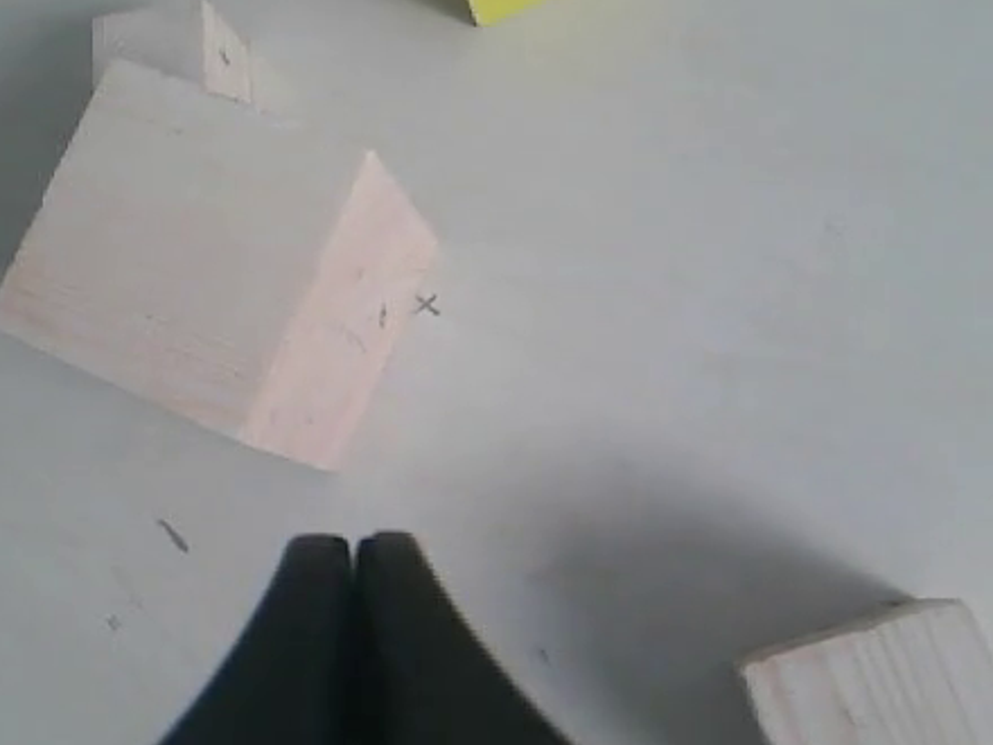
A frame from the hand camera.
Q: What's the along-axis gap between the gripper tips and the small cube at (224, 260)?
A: Roughly 0.160 metres ahead of the tips.
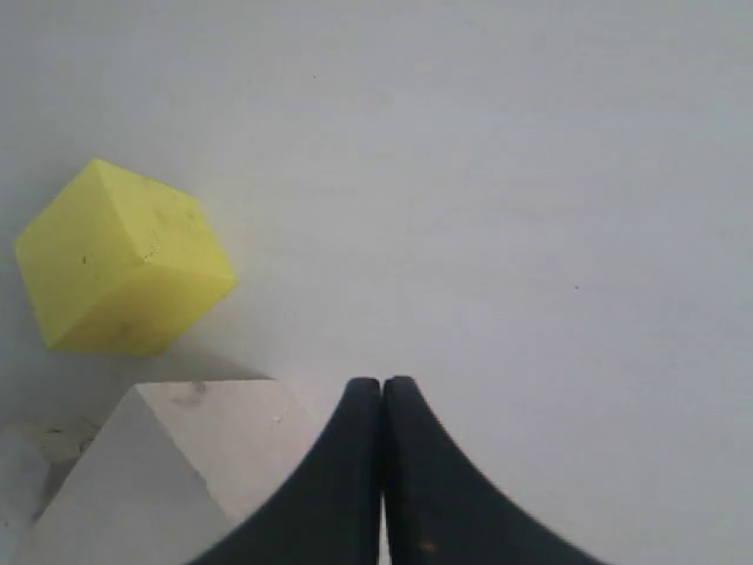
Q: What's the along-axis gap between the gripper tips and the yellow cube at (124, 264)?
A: Roughly 0.117 metres ahead of the tips.
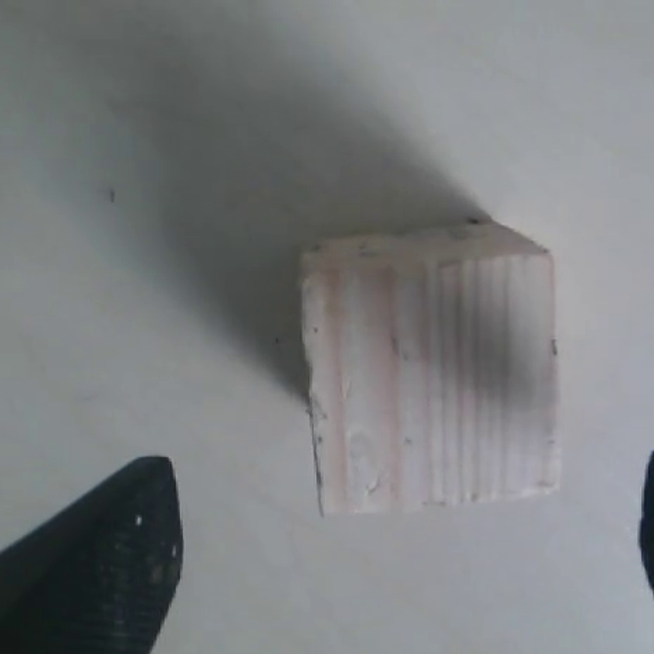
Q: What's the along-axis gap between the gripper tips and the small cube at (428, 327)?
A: Roughly 0.020 metres ahead of the tips.
